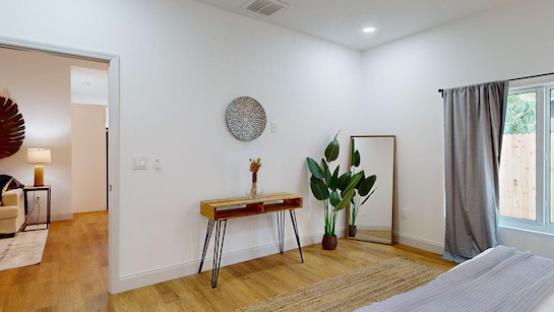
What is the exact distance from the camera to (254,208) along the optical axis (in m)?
3.31

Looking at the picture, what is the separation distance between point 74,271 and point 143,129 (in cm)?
173

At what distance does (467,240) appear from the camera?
11.4 ft

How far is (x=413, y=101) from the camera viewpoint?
4075mm

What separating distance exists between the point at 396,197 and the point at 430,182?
0.55m

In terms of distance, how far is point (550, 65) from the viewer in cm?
289

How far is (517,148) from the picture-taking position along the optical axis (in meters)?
3.24

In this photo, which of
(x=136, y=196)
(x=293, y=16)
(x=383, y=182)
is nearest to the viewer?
(x=136, y=196)

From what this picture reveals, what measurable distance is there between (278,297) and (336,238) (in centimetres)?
171

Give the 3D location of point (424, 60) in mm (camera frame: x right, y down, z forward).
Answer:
(1921, -1244, 3933)

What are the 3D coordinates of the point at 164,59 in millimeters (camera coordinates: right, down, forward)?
(-1098, -944, 3050)

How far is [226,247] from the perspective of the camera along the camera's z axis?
3.49 metres

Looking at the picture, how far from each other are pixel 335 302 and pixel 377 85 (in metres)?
3.12

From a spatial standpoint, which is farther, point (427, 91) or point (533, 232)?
point (427, 91)

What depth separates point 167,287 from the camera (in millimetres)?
2966

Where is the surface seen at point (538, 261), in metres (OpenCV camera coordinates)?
(1.66, 0.67, 1.91)

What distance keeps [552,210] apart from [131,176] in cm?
413

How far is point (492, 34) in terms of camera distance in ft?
10.8

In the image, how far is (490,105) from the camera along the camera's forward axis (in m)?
3.25

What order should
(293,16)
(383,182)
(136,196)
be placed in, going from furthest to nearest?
(383,182) > (293,16) > (136,196)

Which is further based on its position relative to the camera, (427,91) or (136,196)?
(427,91)

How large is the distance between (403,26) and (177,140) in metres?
3.04

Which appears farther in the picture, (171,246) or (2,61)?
(2,61)
